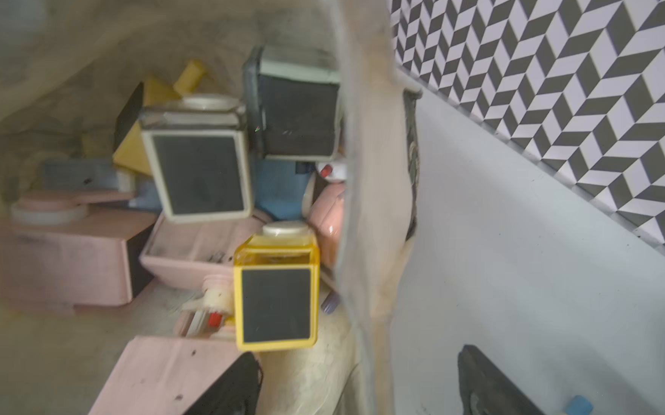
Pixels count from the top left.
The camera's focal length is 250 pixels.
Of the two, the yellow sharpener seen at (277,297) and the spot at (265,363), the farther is the spot at (265,363).
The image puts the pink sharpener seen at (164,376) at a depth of 13.8 centimetres.
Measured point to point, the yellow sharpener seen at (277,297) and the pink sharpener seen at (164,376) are 7.6 centimetres apart.
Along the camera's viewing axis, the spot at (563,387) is 19.9 centimetres out.
